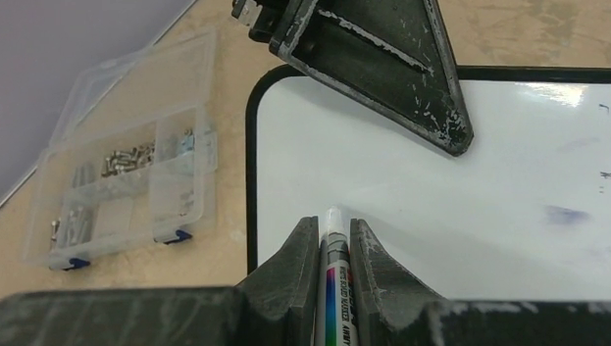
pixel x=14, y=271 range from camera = 481 millimeters
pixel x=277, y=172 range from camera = 189 millimeters
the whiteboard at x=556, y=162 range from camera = 153 millimeters
